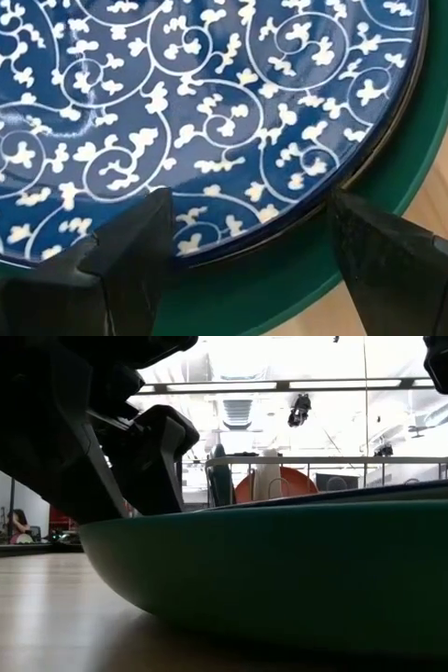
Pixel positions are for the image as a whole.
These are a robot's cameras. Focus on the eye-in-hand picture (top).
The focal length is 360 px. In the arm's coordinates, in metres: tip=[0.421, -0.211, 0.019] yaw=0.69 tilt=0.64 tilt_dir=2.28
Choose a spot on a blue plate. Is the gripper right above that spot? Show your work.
Blue plate: at (226, 233)
Spot straight below the gripper: (251, 203)
Offset right in the image: about -0.008 m
Offset up in the image: about -0.009 m
Image right, in the arm's axes = (cos(yaw), sin(yaw)) = (cos(0.69), sin(0.69)) = (0.771, 0.637)
Image up, in the arm's axes = (-sin(yaw), cos(yaw)) = (-0.637, 0.771)
Move = offset right * image right + offset up * image up = -0.008 * (0.771, 0.637) + (-0.009) * (-0.637, 0.771) = (0.000, -0.012) m
Goal = tip + move = (0.421, -0.211) + (0.000, -0.012) = (0.421, -0.223) m
Length of the move = sqrt(0.000^2 + (-0.012)^2) = 0.012 m
Lined up (within 0.02 m)? 0.012 < 0.02, so yes
